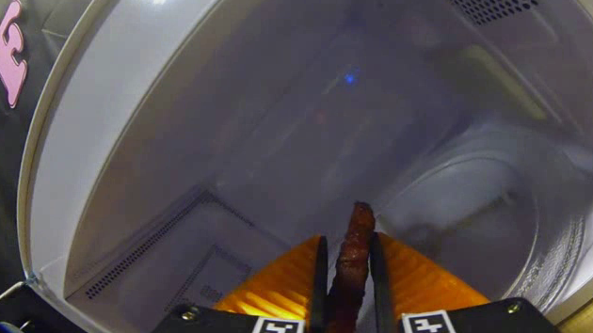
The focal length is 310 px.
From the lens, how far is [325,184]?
1.033ft

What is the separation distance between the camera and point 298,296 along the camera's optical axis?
0.318 feet

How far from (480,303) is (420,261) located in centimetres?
3.6

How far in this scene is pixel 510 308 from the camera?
0.062 m

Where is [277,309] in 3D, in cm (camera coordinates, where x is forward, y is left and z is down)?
(9.0, 0.8, 5.3)

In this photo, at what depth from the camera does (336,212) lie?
322 millimetres

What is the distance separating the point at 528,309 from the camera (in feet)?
0.190

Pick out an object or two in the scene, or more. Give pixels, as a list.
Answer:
- round glass turntable (487, 214)
- open microwave (109, 74)
- food (353, 277)

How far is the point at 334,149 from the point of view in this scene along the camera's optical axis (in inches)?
11.90

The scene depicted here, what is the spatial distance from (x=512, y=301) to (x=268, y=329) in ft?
0.220

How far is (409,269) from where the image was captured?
0.106 m

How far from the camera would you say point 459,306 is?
0.078m

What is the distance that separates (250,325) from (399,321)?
4.0cm

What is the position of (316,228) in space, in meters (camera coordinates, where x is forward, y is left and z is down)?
(0.330, -0.020, 0.078)

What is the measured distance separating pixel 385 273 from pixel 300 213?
0.224 meters
